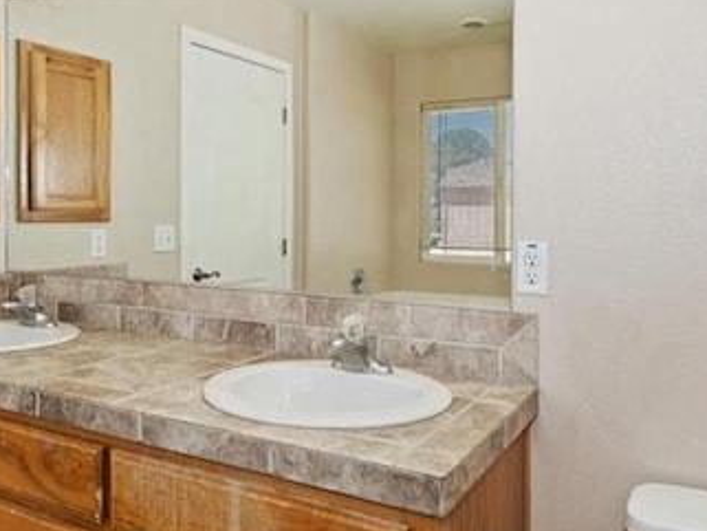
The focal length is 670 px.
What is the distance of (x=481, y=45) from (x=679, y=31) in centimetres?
42

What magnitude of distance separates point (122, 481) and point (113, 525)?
3.8 inches

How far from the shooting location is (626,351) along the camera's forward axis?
4.54 ft

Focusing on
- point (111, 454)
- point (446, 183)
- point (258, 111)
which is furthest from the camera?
point (258, 111)

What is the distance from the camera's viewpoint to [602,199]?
4.53 feet

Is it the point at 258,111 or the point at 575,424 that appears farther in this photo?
the point at 258,111

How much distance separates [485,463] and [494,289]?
1.53ft

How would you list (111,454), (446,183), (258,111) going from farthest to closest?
(258,111) > (446,183) > (111,454)

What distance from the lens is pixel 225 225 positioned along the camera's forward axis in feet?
6.54

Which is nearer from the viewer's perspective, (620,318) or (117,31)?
(620,318)

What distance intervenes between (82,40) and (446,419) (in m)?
1.80

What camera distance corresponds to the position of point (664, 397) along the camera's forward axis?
1357 millimetres

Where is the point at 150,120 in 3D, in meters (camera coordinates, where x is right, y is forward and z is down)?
(-0.66, 2.15, -0.48)

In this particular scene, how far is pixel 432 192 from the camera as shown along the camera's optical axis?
1.65 m

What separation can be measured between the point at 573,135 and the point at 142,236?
1.37m

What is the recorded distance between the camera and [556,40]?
1.40 metres

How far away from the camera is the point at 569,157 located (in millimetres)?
1409

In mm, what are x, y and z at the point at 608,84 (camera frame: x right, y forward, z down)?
(522, 1356, -372)

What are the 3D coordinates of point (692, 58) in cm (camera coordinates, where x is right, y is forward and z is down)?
(66, 128, -40)

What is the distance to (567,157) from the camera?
1.41 m

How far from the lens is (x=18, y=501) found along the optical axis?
4.91 ft

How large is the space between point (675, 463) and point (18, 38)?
2346 millimetres

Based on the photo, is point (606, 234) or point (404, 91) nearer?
point (606, 234)
